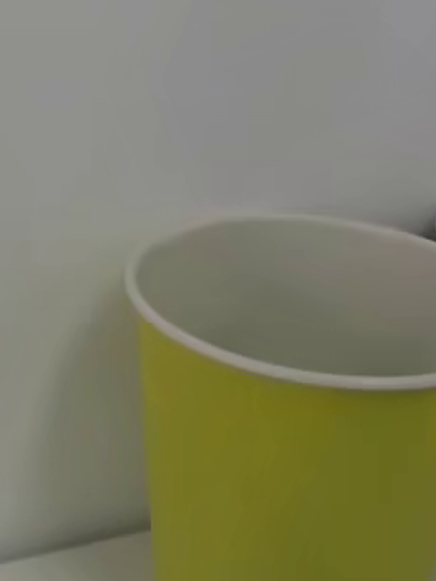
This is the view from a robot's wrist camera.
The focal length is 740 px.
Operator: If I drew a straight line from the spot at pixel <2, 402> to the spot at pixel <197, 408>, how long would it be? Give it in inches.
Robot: Approximately 6.8 in
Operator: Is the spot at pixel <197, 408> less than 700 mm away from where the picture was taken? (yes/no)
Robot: Yes
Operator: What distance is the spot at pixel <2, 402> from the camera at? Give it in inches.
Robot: Approximately 18.4 in
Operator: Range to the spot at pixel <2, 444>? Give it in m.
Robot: Approximately 0.479 m
